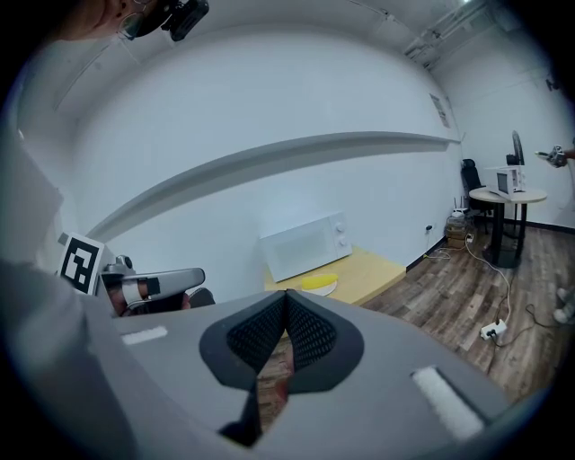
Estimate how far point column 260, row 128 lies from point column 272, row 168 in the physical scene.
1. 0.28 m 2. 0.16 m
1
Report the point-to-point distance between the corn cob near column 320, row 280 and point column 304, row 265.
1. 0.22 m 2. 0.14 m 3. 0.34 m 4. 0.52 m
2
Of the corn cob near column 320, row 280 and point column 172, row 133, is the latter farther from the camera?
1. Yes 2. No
1
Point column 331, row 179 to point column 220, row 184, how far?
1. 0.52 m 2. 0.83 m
2
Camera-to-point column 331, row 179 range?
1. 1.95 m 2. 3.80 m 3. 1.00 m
3
